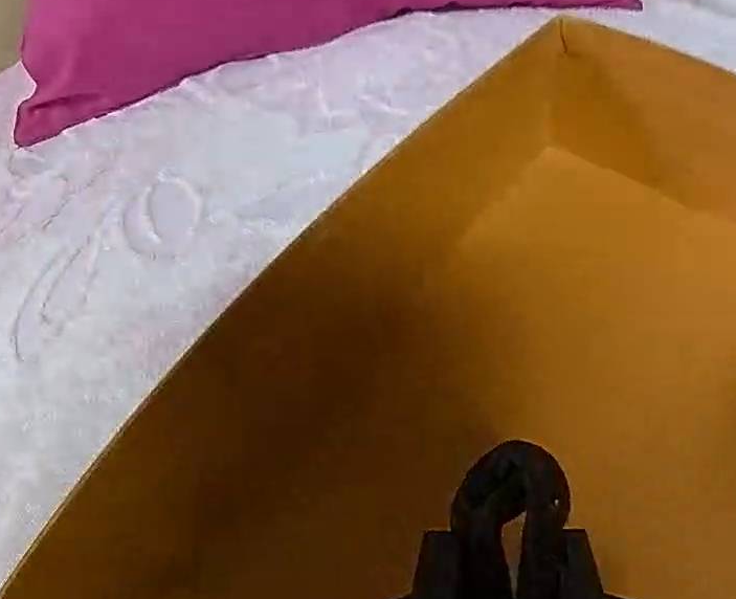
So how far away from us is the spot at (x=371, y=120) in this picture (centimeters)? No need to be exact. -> 28 cm
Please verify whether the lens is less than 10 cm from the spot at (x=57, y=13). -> No
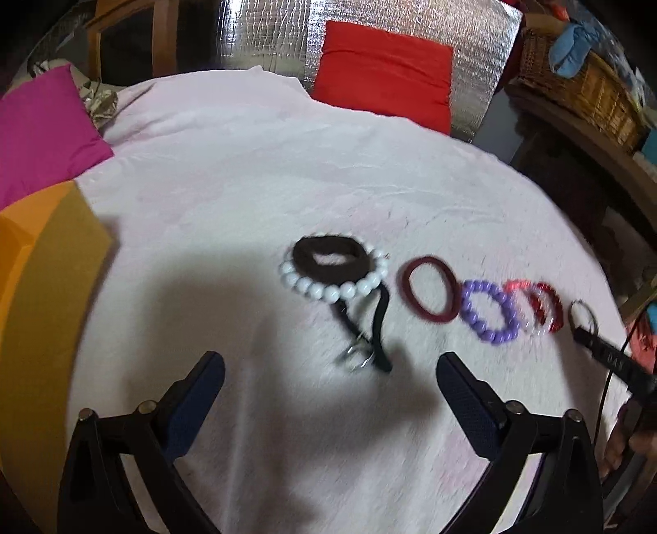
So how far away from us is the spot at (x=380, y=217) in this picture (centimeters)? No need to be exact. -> 20 cm
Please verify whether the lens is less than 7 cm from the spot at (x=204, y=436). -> No
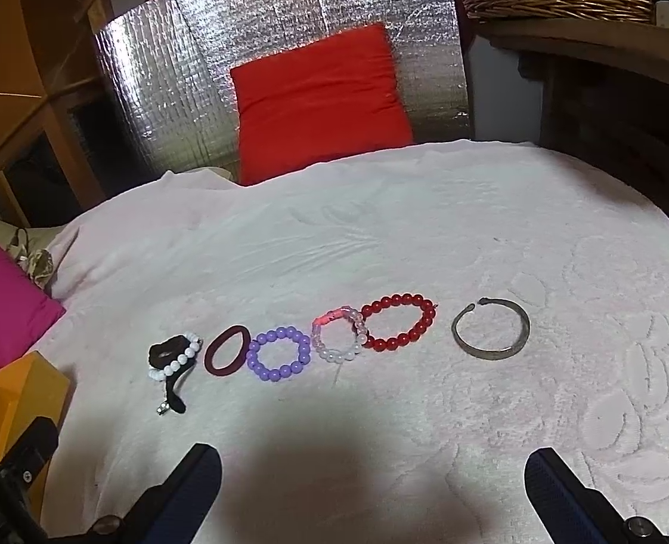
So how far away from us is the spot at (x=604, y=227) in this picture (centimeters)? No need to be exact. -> 34 cm
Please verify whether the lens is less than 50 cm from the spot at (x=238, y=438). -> Yes
